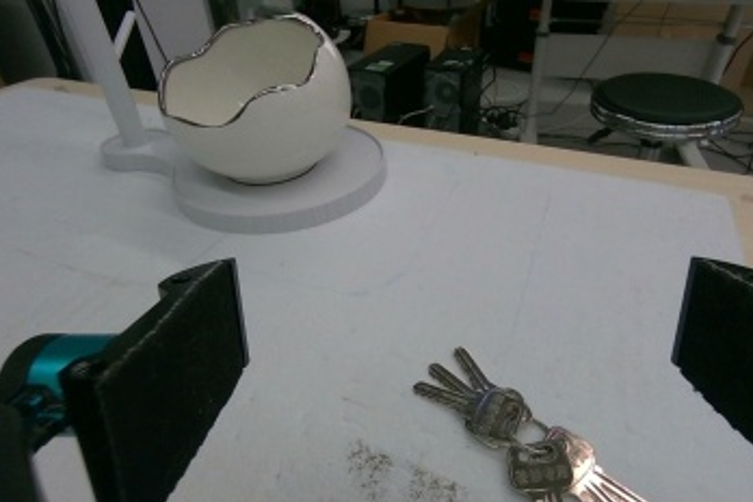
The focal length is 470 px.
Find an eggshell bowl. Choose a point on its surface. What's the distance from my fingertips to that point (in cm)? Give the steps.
Where the fingertips would meet: at (445, 286), depth ~ 11.2 cm
Eggshell bowl: at (280, 133), depth ~ 30.2 cm
Forward = object depth - fingertip depth = 30.2 - 11.2 = 19.0 cm
Right of the fingertips ~ -9.1 cm
Down from the fingertips ~ -8.7 cm
Distance = sqrt(forward**2 + right**2 + down**2) = sqrt(19.0**2 + (-9.1)**2 + (-8.7)**2) = 22.8 cm
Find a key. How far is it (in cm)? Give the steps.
Position in the image: (542, 472)
Opposite edges: (511, 486), (573, 475)
Span in pixels = sqrt((573 - 511)**2 + (486 - 475)**2) = 63 px
Actual span ~ 2.5 cm
Depth = focal length * actual span / span in pixels = 470 * 2.5 / 63 = 18.7 cm
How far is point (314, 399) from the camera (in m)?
0.22
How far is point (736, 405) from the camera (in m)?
0.08
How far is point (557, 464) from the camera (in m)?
0.19
